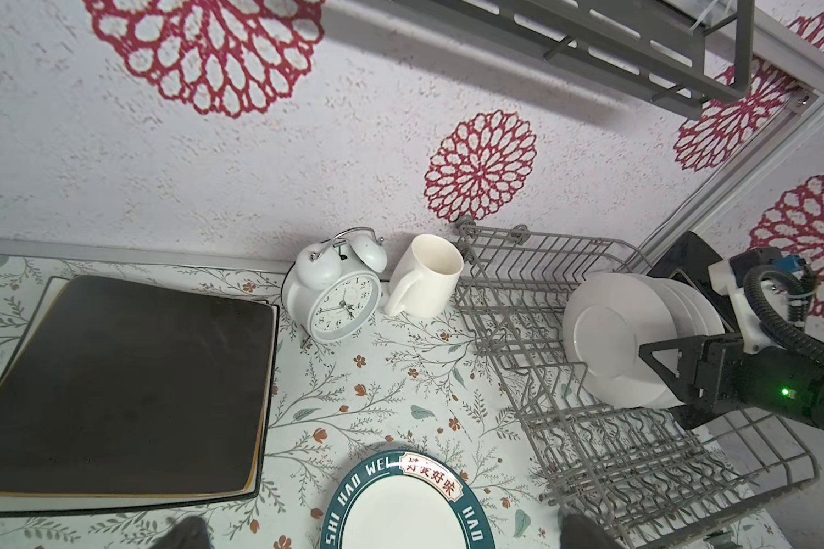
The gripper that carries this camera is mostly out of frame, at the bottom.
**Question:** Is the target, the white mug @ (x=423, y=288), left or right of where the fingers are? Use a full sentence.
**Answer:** With the gripper as reference, the white mug @ (x=423, y=288) sits to the right.

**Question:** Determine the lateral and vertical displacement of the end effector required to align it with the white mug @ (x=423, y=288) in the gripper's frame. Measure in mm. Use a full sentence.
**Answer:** The in-plane displacement from the gripper axis to the white mug @ (x=423, y=288) amounts to 35 mm right and 92 mm down.

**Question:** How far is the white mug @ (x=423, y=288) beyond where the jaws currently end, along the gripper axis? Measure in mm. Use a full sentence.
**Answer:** The remaining forward travel before the fingers are even with the white mug @ (x=423, y=288) is 396 mm.

